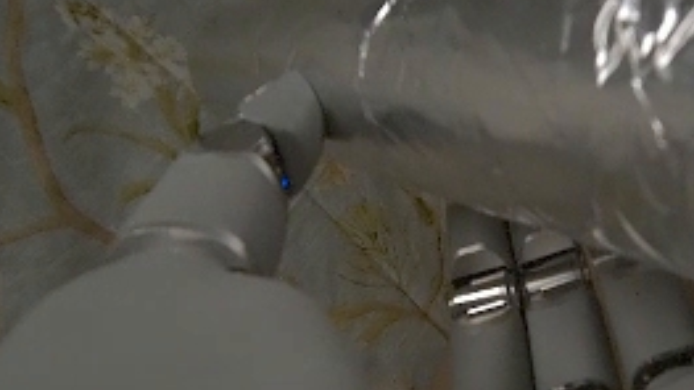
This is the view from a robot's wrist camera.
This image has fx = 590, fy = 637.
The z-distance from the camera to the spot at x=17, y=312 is 0.383 meters.
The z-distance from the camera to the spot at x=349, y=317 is 0.477 meters.
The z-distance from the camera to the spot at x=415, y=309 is 0.510 meters.
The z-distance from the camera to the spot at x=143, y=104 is 0.480 meters.
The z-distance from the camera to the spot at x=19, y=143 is 0.426 meters.
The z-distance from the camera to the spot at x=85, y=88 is 0.465 meters.
